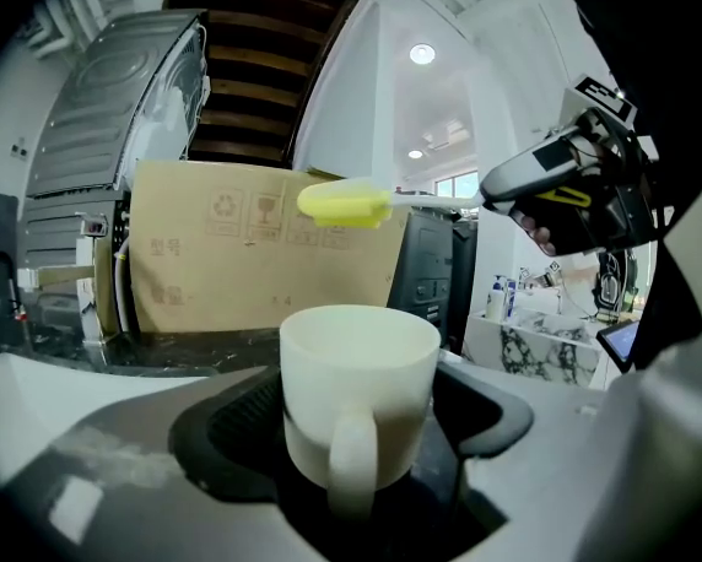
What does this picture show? A fisheye view of a pale mug held between dark gripper jaws, with a yellow-headed brush held by another gripper device and a large cardboard box behind.
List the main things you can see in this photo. Mug, yellow-tipped brush, cardboard box, handheld gripper
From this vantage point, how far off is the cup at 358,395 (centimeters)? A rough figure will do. 7
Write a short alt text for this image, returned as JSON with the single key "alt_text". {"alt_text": "A pale mug in front of a cardboard box, with a yellow-headed brush held up above it"}
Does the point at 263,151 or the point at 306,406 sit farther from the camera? point at 263,151
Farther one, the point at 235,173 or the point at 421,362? point at 235,173
